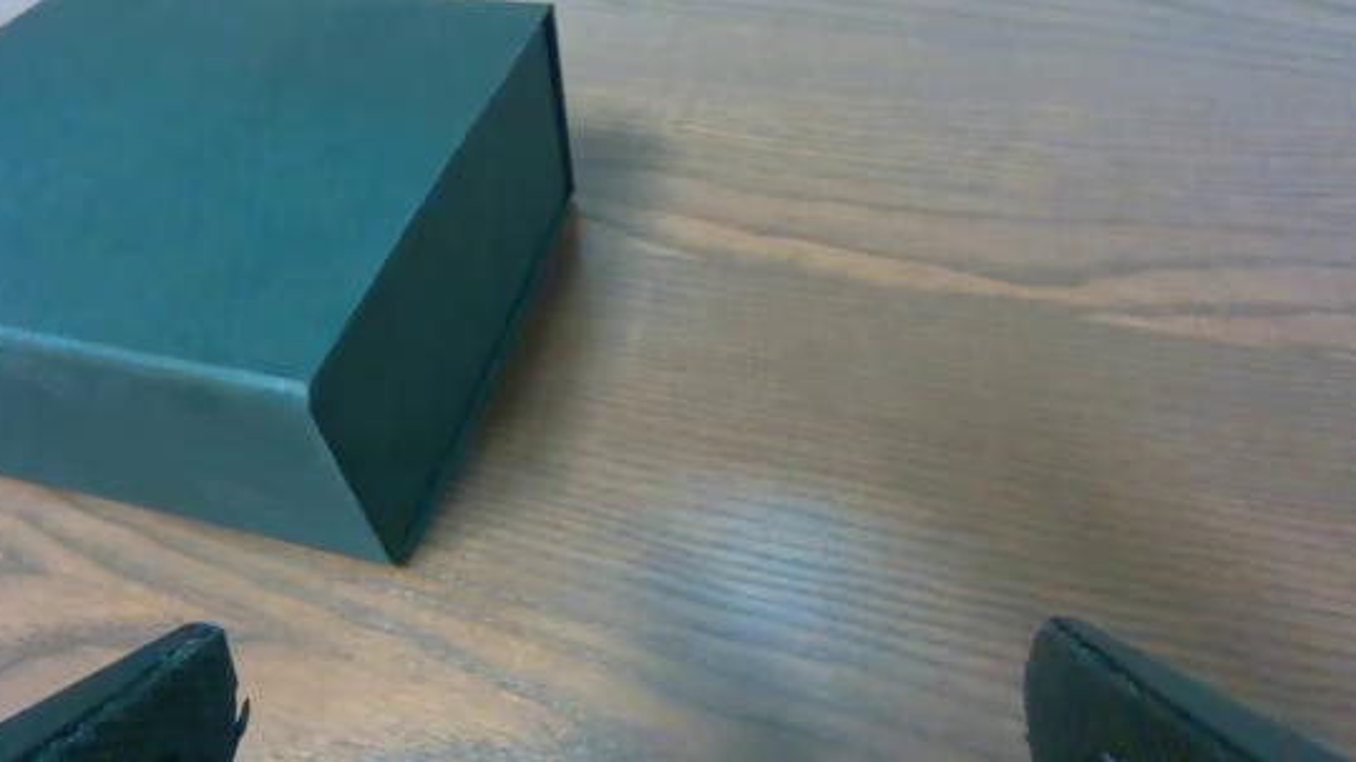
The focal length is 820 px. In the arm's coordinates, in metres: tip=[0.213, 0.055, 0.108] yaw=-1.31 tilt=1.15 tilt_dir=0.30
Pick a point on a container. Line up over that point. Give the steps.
Container: at (152, 215)
Where the gripper would land: below the image
Error right in the image ≈ -0.129 m
Error up in the image ≈ 0.140 m
Image right, in the arm's axes = (cos(yaw), sin(yaw)) = (cos(-1.31), sin(-1.31)) = (0.258, -0.966)
Image up, in the arm's axes = (-sin(yaw), cos(yaw)) = (0.966, 0.258)
Move = error right × image right + error up × image up = -0.129 × (0.258, -0.966) + 0.140 × (0.966, 0.258) = (0.102, 0.161) m
New position = tip + move = (0.213, 0.055) + (0.102, 0.161) = (0.315, 0.216) m
Distance to move = √(0.102² + 0.161²) = 0.191 m
Already lined up (within 0.02 m)? 0.191 ≥ 0.02, so no
